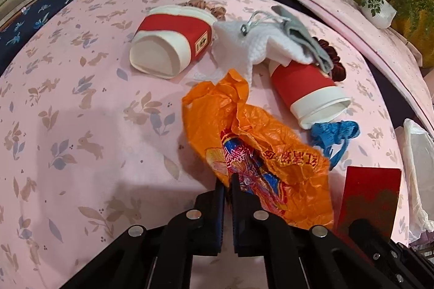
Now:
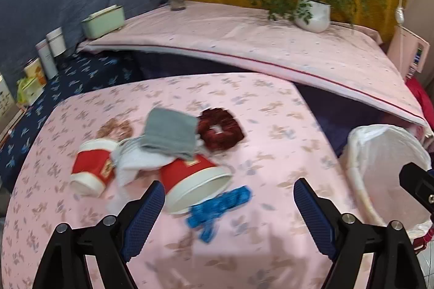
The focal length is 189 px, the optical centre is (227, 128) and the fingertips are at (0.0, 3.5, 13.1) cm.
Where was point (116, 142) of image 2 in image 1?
[216, 19]
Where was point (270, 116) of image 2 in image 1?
[354, 72]
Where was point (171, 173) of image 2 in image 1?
[306, 76]
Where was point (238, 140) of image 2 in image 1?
[342, 78]
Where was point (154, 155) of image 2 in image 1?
[296, 45]
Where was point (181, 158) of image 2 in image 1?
[319, 65]
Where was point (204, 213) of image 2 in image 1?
[331, 134]
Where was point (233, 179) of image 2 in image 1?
[342, 111]
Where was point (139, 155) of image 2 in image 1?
[283, 36]
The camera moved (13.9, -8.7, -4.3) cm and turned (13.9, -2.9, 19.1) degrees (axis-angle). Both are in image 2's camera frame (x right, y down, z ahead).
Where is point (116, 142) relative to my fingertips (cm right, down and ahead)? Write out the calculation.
In image 1: (216, 19)
Lens distortion: too large to triangulate
Depth by eye ≈ 25.8 cm
Right of the camera ≈ -17.4 cm
Down from the camera ≈ 2.1 cm
From the fingertips = (right, down, depth) − fingertips = (-17.4, 2.1, 25.8) − (0.0, 3.5, 13.1) = (-17.4, -1.4, 12.7) cm
If I closed now, would that point be between the fingertips? no
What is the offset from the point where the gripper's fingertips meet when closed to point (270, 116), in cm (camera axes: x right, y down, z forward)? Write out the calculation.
In image 1: (354, 72)
Lens distortion: too large to triangulate
Depth by eye ≈ 34.2 cm
Right of the camera = (x − centre x) × depth / focal length = (270 − 227) × 34.2 / 189 = 7.8 cm
Down from the camera = (y − centre y) × depth / focal length = (116 − 128) × 34.2 / 189 = -2.2 cm
From the fingertips = (right, down, depth) − fingertips = (7.8, -2.2, 34.2) − (0.0, 3.5, 13.1) = (7.8, -5.7, 21.1) cm
If I closed now, would that point be between the fingertips? no
